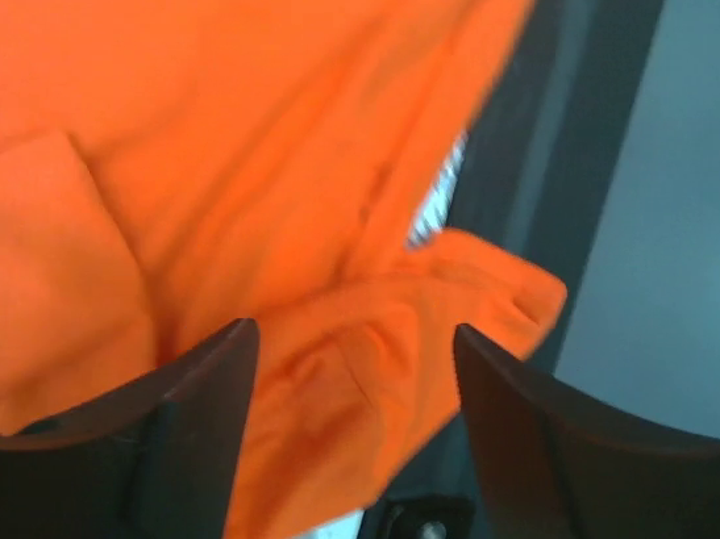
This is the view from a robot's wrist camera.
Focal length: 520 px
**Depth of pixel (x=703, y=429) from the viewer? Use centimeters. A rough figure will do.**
roughly 46 cm

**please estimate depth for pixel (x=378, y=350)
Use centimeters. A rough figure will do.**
roughly 25 cm

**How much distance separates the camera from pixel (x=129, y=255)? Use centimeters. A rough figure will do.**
roughly 20 cm

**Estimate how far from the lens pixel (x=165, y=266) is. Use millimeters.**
roughly 214 mm

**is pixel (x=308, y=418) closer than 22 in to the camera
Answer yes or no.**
yes

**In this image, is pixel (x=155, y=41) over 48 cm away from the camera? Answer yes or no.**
no

